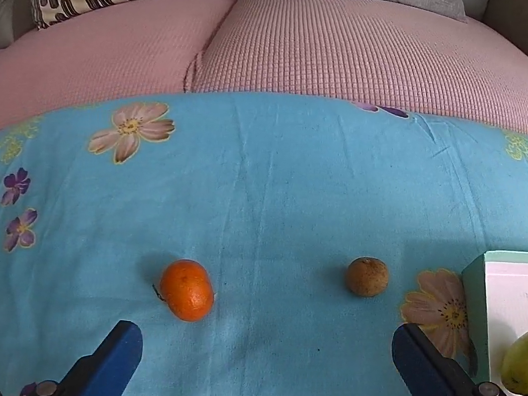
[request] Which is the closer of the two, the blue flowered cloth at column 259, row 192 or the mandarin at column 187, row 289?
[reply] the mandarin
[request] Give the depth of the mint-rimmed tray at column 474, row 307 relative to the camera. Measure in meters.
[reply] approximately 0.161 m
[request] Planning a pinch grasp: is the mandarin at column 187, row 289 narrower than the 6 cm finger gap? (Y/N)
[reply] Y
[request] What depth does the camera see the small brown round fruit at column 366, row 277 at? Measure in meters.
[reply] approximately 0.172 m
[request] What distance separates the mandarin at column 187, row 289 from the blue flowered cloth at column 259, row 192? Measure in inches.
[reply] approximately 3.7 in
